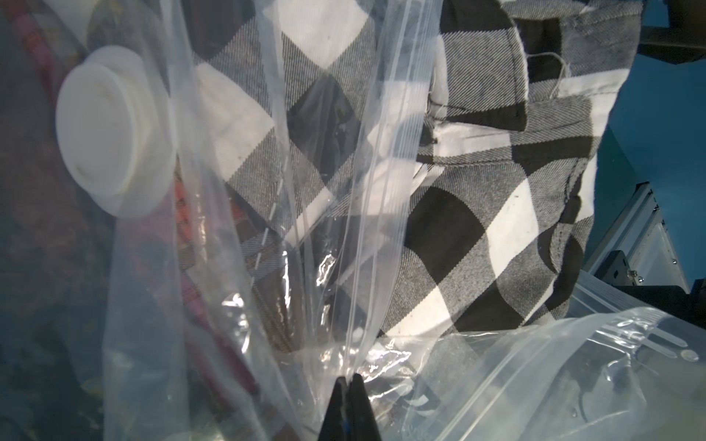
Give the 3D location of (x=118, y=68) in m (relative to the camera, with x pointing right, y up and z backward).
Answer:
(-0.094, 0.059, -0.100)

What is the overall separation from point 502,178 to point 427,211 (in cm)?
4.2

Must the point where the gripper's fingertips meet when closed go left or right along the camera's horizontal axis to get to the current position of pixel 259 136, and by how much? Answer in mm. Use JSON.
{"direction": "left", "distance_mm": 42}

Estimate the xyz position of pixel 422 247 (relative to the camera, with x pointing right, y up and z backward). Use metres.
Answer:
(0.039, -0.012, -0.132)

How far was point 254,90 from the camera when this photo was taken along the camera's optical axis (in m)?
0.110

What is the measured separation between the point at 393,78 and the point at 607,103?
11.7 cm

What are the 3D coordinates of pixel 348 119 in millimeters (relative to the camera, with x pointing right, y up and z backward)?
(-1, 47, -117)

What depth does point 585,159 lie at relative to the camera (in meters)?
0.136

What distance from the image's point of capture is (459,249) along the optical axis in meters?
0.132

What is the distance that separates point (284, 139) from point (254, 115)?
0.63 inches

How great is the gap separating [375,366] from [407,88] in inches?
5.49

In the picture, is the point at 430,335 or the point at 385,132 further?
the point at 430,335

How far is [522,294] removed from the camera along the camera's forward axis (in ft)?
0.491

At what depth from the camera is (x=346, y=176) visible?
0.403ft

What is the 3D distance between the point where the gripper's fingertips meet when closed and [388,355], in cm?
5.8

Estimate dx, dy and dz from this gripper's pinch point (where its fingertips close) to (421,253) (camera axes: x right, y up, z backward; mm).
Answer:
(38, 36, -37)

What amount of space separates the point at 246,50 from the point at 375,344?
0.487 feet

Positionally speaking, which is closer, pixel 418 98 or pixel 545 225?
pixel 418 98

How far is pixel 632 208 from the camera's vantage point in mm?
392

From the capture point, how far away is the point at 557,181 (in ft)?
0.449

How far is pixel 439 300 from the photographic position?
13.8 cm

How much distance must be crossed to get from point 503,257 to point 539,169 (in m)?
0.048

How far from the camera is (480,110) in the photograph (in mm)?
122

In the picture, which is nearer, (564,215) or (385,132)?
(385,132)
